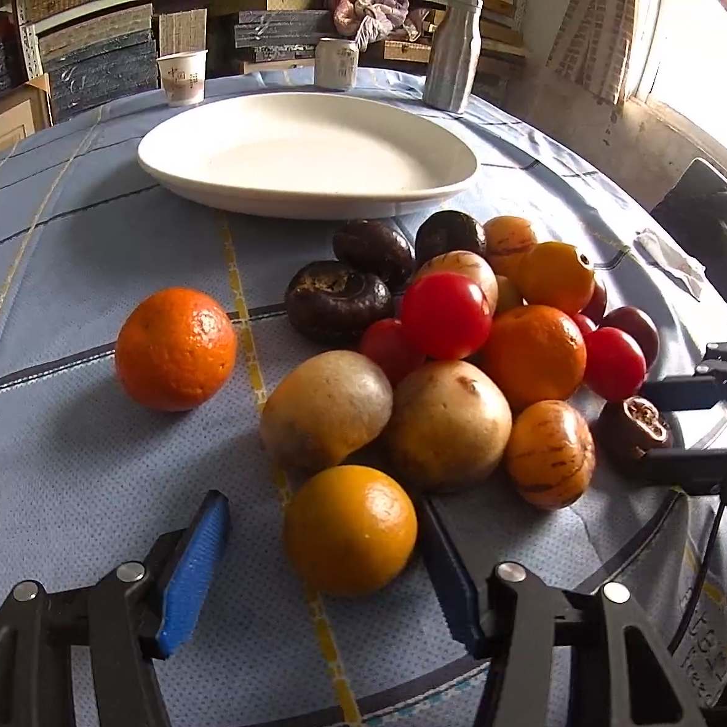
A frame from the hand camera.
<question>Am I right that the yellow-orange fruit at 350,529 is wider than 80 millimetres? Answer yes or no.</question>
<answer>No.</answer>
<question>Between the blue checked tablecloth at 51,431 and the striped orange fruit at 550,454, what's the distance? A rough figure will do.</question>
<answer>190 millimetres.</answer>
<question>depth from camera for the blue checked tablecloth at 51,431
A rough figure will do.</question>
<answer>132 millimetres.</answer>
